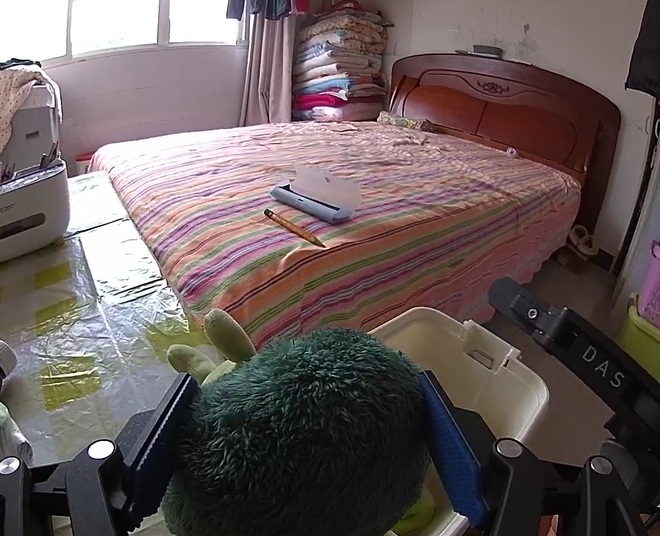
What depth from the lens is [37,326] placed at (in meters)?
0.275

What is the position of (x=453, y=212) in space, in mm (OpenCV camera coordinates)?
(256, -116, 689)

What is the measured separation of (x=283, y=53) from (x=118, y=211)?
258.6 cm

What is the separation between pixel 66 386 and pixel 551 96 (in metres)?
2.361

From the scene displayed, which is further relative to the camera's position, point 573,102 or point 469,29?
point 469,29

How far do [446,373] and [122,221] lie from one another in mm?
553

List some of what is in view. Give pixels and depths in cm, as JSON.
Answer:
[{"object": "yellow-green checked plastic cover", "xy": [74, 317], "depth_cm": 29.9}, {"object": "striped bed", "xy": [359, 214], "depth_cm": 58.0}, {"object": "pencil", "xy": [293, 229], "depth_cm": 50.3}, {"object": "white pen organiser", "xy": [15, 209], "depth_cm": 35.2}, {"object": "blue case", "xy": [313, 197], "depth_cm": 59.8}, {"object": "cream trash bin", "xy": [518, 396], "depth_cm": 28.8}]

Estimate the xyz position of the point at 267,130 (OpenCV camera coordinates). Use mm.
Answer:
(-275, -635, 1504)

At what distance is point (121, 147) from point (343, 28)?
6.460 feet

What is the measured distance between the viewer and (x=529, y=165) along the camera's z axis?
1610 mm

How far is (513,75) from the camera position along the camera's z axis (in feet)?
5.767

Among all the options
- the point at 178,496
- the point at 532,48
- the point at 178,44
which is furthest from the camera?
the point at 178,44

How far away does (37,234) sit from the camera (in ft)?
1.300

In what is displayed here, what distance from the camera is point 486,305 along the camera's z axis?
0.918 meters

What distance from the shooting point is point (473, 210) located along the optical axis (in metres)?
0.737

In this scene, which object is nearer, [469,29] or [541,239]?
[541,239]

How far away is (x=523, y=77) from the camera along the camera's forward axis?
1712mm

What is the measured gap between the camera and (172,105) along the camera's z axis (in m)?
2.407
